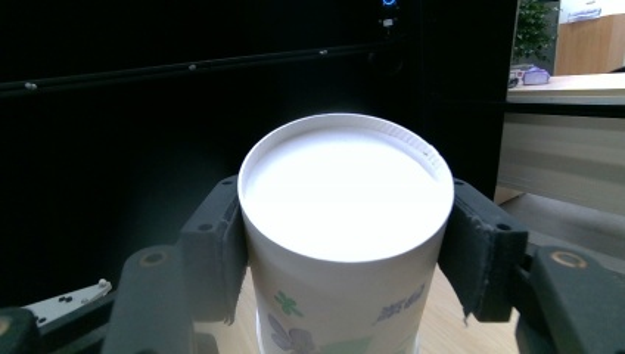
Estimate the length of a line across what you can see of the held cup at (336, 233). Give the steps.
Real span ≈ 4.7 cm
Edge pixels: (246, 233), (444, 233)
Apparent span = 444 - 246 = 198 px
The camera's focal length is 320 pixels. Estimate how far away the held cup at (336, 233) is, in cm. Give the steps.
Depth = focal length · real span / apparent span = 320 · 4.7 / 198 = 7.6 cm
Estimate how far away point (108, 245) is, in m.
1.086
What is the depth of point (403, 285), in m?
0.074
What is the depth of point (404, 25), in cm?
135.5
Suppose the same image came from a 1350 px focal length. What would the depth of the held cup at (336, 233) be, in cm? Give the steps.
Depth = focal length · real span / apparent span = 1350 · 4.7 / 198 = 32.0 cm
